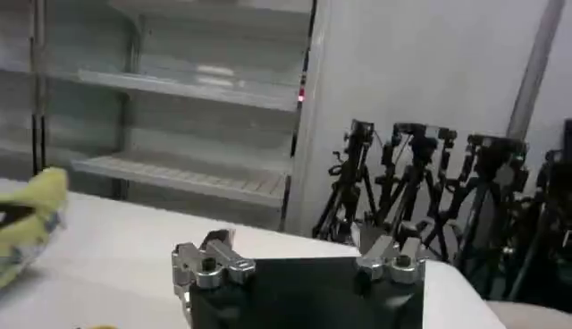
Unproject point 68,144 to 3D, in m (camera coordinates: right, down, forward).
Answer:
(-0.917, -0.107, 1.214)

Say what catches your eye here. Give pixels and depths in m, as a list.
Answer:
- shirt (31, 219): 0.343 m

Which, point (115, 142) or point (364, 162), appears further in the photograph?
point (115, 142)

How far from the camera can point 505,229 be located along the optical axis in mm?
1091

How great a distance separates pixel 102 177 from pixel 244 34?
100.1 cm

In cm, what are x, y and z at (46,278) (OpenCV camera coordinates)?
(-34.6, 15.3, 41.6)

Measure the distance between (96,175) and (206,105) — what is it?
63.8 cm

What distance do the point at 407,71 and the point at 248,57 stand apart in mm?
806

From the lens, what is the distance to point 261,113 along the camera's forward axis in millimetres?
1446

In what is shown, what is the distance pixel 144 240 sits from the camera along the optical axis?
558 millimetres

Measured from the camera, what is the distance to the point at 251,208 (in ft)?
4.958

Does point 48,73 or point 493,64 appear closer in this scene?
point 48,73

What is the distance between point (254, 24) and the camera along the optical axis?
128.1cm

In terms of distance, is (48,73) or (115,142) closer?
(48,73)

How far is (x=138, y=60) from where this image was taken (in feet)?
4.906

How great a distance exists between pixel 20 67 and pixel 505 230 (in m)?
2.019

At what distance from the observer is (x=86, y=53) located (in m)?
1.233

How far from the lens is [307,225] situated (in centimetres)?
160.5
